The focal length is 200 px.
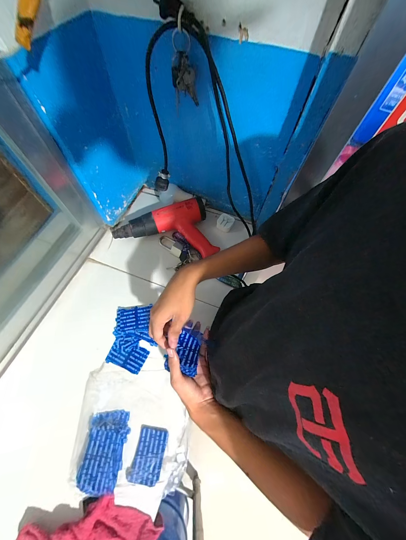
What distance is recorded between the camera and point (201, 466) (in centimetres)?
105.3

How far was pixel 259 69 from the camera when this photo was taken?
316 mm

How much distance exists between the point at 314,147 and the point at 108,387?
62.8cm

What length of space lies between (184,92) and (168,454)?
70.0 cm

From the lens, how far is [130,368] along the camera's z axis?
1.541 feet

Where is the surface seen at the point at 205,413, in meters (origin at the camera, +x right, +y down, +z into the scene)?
(0.004, 0.248, 0.352)

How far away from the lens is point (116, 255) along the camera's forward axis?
581mm

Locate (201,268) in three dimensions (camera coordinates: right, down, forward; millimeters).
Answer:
(-2, -2, 352)

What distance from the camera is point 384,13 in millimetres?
220

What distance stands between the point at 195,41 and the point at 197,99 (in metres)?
0.082

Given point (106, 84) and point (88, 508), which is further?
point (106, 84)

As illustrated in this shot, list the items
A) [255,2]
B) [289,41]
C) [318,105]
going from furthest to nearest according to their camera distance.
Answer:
1. [318,105]
2. [289,41]
3. [255,2]

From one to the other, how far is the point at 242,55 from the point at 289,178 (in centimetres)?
23.0

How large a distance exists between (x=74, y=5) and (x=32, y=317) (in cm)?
67.7

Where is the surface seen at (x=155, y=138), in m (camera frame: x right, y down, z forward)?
(-0.127, -0.352, 0.546)

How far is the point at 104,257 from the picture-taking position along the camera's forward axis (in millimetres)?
578

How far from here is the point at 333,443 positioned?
0.160 meters

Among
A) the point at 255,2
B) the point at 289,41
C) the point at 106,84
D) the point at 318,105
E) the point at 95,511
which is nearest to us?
the point at 255,2

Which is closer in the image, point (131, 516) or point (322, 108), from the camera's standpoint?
point (322, 108)

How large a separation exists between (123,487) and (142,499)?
0.043m

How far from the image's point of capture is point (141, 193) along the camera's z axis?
0.691m

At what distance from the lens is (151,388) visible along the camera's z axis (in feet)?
1.504
